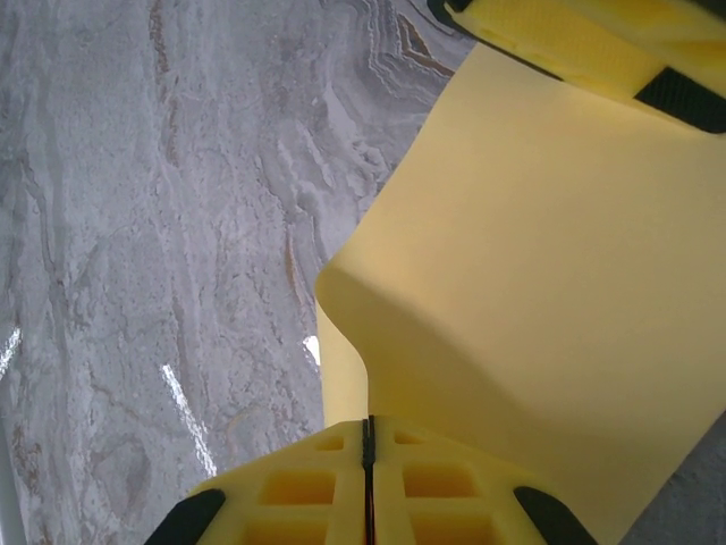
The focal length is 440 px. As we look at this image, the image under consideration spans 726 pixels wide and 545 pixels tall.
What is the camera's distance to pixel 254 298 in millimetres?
153

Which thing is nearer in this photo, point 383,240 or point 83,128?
point 383,240

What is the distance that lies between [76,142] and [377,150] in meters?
0.198

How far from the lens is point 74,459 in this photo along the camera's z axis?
0.189m

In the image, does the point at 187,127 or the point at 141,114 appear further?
the point at 141,114

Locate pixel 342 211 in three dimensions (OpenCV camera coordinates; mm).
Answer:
(-7, -19, 141)

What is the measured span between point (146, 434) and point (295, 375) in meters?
0.075

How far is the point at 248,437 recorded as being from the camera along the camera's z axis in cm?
14.3

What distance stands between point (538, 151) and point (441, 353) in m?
0.057

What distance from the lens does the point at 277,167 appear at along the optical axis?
16.0 centimetres

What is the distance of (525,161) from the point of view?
4.44 inches

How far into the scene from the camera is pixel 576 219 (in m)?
0.104

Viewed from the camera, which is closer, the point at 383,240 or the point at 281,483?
the point at 281,483

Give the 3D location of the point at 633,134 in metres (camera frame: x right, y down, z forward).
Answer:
(0.062, -0.032, 0.101)

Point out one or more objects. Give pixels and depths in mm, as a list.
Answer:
- sheet (545, 284): 105 mm

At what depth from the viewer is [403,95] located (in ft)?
0.451

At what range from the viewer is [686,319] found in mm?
90

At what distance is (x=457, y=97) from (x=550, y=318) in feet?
0.218
